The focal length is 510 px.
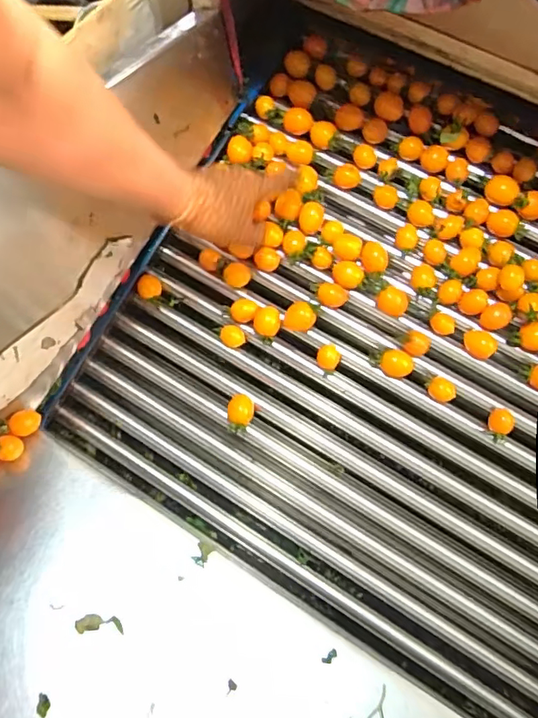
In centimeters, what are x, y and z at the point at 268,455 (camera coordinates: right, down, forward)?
(0.0, 10.5, 55.5)

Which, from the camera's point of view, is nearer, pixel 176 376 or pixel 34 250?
pixel 34 250

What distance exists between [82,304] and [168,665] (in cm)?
34.5

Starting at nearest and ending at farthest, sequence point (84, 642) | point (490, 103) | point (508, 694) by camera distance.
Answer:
point (84, 642), point (508, 694), point (490, 103)

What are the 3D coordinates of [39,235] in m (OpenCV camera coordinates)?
(-0.209, -0.112, 0.464)

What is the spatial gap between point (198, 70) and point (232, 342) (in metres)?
0.277

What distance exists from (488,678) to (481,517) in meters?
0.151

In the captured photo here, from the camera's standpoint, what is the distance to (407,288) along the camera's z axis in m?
0.562

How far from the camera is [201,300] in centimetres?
58.6

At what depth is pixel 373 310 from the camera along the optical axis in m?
0.563

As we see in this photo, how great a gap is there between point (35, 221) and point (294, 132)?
1.019ft

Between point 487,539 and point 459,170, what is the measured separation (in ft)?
1.282

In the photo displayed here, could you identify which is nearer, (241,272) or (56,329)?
(56,329)

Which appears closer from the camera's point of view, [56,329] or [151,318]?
[56,329]

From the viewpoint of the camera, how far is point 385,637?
507mm

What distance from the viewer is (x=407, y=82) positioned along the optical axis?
586mm

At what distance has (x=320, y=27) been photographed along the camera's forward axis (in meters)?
0.595

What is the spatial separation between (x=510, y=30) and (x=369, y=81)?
0.169 m

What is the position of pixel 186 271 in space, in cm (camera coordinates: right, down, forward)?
(-9.5, -10.2, 59.3)

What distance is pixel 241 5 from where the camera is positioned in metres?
0.542

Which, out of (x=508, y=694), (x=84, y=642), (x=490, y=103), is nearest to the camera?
(x=84, y=642)

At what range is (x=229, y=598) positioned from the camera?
46.7cm

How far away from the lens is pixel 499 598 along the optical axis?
0.502 metres
